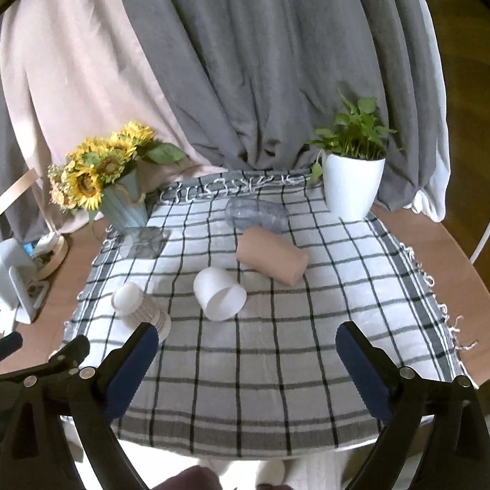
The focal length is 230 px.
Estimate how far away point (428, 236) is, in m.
0.419
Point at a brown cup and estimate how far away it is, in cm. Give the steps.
Position in the image: (262, 250)
Opposite edges: (262, 273), (281, 236)
Apparent span = √((281 - 262)² + (273 - 236)²) = 42 px
Physical span ≈ 6.8 cm
Distance from the camera = focal length · physical span / apparent span = 230 · 6.8 / 42 = 37.2 cm
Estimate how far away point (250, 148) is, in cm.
55.1
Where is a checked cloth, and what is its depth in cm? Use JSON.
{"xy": [256, 385], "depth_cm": 27.1}
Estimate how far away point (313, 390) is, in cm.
25.5
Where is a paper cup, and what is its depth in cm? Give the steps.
Position in the image: (221, 296)
Opposite edges: (197, 274), (236, 313)
Apparent span = √((236 - 197)² + (313 - 274)²) = 55 px
Physical span ≈ 8.4 cm
Distance from the camera = focal length · physical span / apparent span = 230 · 8.4 / 55 = 35.1 cm
